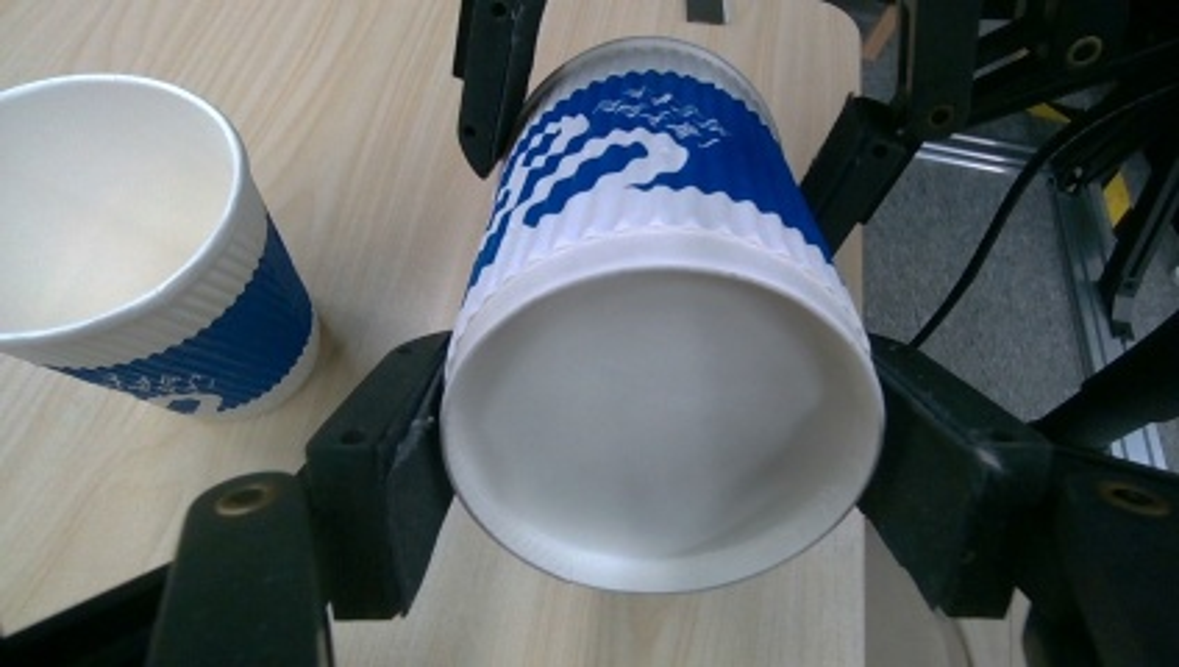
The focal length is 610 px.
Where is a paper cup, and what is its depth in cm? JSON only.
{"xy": [157, 304], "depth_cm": 13.4}
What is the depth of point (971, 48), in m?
0.106
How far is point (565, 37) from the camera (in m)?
0.308
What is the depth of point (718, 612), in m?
0.196
